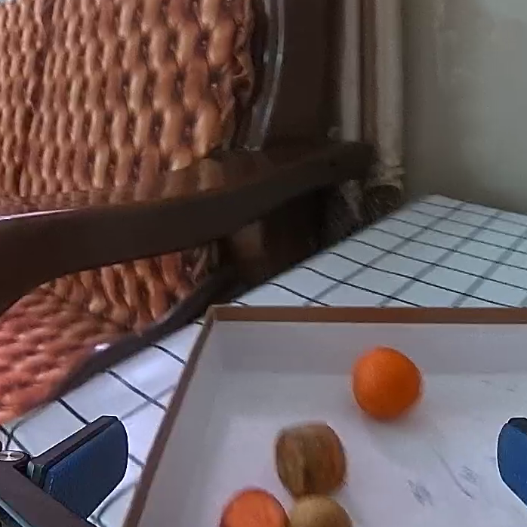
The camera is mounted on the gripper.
Q: Turning the picture 90 degrees clockwise into portrait, which half would hold the lone orange @ (386, 380), the top or bottom? Format: JSON
A: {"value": "bottom"}
Q: Going by the picture, should the white tray @ (466, 323) be shifted left or right to make it less off-centre? Format: JSON
A: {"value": "left"}
